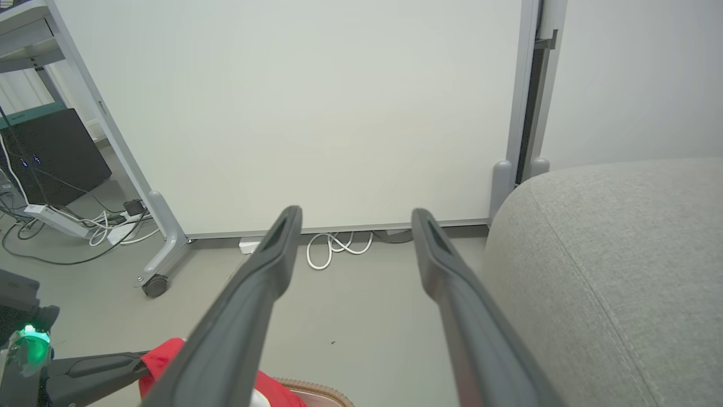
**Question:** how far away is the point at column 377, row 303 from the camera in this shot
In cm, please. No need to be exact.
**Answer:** 66 centimeters

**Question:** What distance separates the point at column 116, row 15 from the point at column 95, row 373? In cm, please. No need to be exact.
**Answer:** 73 centimeters

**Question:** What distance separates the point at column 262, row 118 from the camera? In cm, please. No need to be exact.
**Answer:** 66 centimeters

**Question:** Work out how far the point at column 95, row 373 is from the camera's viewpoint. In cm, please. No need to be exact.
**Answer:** 20 centimeters

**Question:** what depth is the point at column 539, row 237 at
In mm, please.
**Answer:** 306 millimeters

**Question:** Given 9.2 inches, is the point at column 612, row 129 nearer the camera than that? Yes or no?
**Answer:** no

